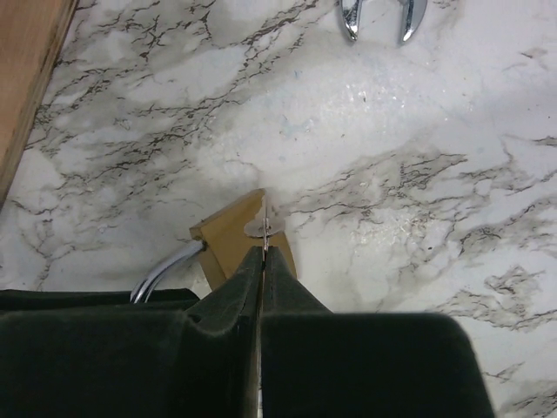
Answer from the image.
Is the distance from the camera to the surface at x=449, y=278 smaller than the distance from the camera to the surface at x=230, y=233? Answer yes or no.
No
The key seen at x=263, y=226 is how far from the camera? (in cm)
~19.9 cm
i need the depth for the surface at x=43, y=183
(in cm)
~21.8 cm
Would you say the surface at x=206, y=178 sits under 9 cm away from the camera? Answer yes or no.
No
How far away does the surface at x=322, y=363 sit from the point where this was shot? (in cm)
~3.2 cm
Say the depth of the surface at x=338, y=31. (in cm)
~19.4 cm
